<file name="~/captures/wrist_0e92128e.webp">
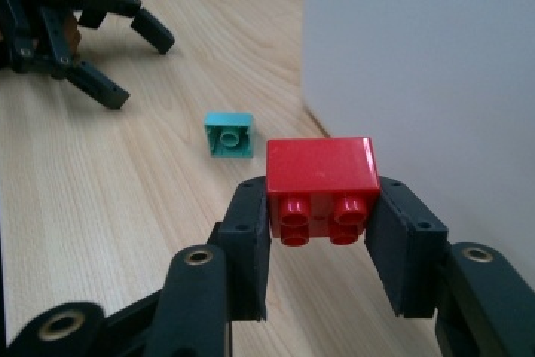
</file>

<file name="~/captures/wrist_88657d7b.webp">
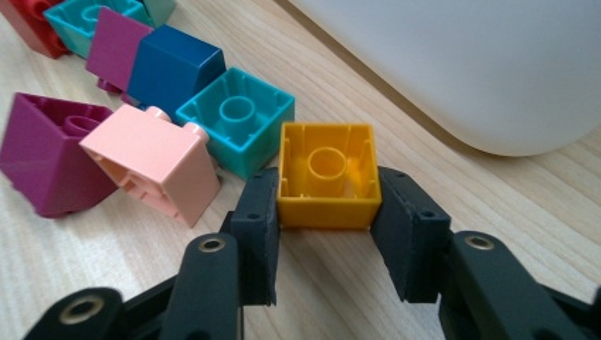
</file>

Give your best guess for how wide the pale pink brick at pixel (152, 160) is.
0.043 metres.

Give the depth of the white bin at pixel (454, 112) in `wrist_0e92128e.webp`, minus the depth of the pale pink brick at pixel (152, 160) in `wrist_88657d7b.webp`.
0.042 metres.

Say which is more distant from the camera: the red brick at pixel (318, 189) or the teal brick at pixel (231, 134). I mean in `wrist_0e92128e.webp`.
The teal brick.

